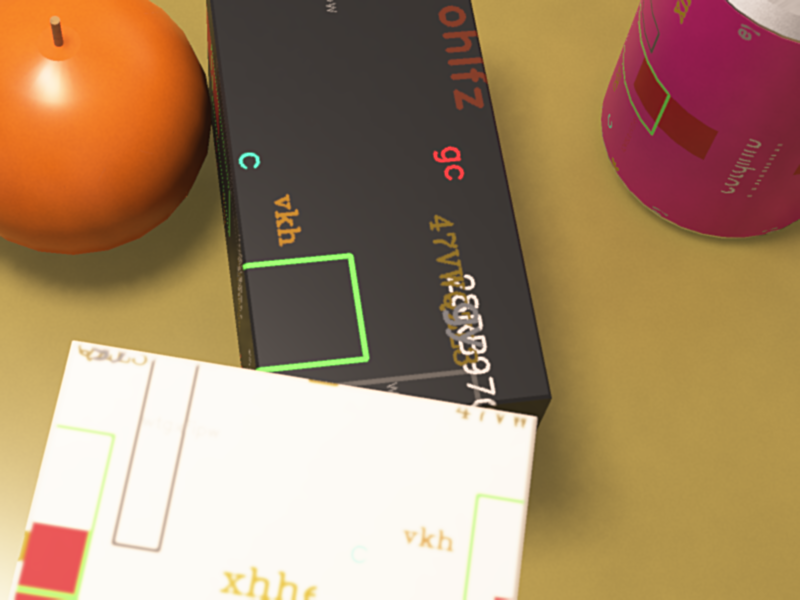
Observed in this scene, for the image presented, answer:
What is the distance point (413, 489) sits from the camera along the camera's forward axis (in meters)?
0.237

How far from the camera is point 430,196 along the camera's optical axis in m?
0.408

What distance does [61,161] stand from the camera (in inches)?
16.40

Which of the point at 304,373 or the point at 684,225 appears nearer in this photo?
the point at 304,373

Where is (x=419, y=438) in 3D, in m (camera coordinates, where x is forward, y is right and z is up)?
(0.241, 0.003, -0.020)

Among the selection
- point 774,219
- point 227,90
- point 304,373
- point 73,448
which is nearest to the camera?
point 73,448

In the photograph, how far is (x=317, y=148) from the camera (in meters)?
0.411

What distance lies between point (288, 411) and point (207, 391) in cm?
1.2

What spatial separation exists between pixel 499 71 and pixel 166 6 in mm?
106

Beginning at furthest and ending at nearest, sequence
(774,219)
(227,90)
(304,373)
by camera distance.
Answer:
1. (774,219)
2. (227,90)
3. (304,373)

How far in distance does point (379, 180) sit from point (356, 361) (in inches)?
1.95

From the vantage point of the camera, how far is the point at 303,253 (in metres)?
0.398

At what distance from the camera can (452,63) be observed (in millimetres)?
425

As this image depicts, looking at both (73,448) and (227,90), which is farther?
(227,90)

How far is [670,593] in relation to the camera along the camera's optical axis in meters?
0.446

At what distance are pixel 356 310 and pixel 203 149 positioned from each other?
83mm

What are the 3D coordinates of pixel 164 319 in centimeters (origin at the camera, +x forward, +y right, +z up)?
(46.6, -6.7, -0.6)

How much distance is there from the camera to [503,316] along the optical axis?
1.298 feet

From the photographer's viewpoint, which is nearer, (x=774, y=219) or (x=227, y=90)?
(x=227, y=90)

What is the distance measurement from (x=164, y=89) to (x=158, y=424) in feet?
0.671

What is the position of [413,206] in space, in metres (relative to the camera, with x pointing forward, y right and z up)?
(0.406, 0.003, 0.023)

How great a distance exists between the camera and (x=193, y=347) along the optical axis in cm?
46.3

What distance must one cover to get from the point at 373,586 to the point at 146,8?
0.811 feet
